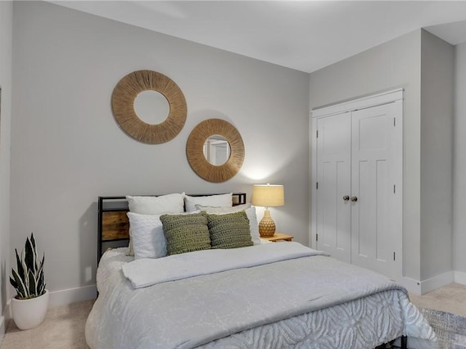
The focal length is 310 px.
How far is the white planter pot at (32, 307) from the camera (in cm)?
233.6
